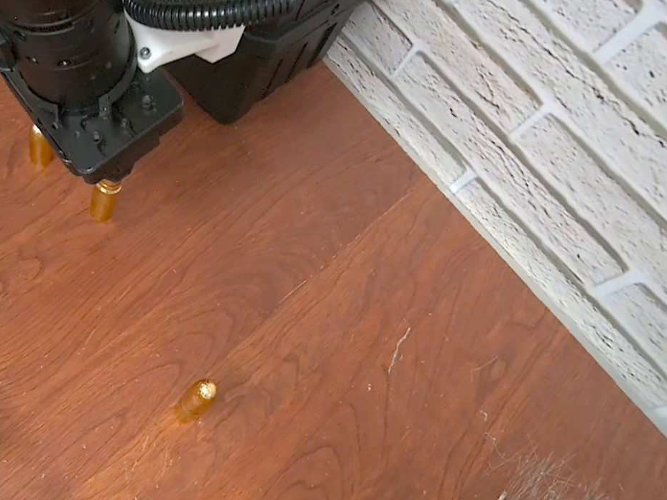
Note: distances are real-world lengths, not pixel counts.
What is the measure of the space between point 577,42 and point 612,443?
13.88 inches

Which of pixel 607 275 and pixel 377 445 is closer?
pixel 377 445

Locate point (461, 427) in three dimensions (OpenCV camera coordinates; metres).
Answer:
(0.109, 0.151, 0.467)

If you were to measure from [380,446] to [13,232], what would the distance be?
34.6 centimetres

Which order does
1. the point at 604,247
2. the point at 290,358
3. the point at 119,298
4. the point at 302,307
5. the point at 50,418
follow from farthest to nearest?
1. the point at 604,247
2. the point at 302,307
3. the point at 290,358
4. the point at 119,298
5. the point at 50,418

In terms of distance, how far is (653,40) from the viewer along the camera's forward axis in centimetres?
47.1

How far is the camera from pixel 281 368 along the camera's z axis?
15.99 inches

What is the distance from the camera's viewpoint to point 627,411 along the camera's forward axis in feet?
1.88

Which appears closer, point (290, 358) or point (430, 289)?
point (290, 358)

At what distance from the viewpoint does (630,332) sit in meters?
0.59

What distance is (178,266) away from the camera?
39.9 centimetres

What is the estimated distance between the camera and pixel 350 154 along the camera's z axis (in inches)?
21.77

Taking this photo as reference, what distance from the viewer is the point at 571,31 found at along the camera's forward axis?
497 mm

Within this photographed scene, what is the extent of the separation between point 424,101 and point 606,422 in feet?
1.19

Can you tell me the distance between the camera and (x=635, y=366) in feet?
1.98

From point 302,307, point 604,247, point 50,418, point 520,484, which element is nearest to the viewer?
point 50,418

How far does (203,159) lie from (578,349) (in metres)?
0.43

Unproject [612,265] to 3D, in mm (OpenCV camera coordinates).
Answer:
(266, 19, 569)

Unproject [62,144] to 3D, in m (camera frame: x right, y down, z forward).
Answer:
(-0.144, -0.054, 0.237)

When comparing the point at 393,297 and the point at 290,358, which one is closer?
the point at 290,358

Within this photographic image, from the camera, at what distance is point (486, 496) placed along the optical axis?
1.473 ft

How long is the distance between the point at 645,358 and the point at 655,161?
0.20m

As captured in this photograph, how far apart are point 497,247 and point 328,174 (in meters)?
0.22
